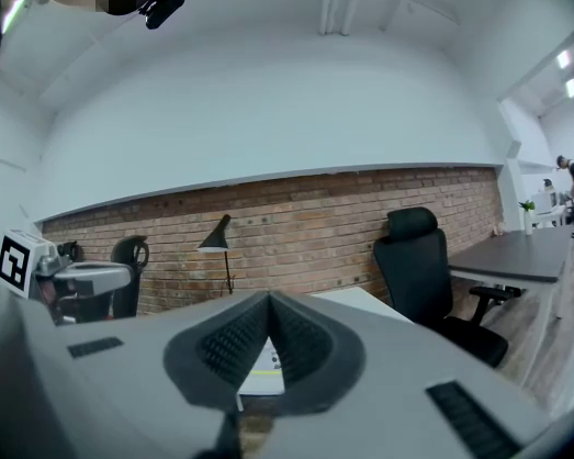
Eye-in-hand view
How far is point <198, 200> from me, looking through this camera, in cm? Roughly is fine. Estimated at 93 cm.
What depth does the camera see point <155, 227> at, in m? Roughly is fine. 0.91 m from the camera.
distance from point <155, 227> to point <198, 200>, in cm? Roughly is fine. Just about 37 cm.
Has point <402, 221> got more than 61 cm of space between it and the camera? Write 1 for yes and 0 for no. 1
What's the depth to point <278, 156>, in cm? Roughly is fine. The camera is 83 cm from point <278, 156>.
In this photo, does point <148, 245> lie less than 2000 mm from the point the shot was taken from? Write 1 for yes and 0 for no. 1
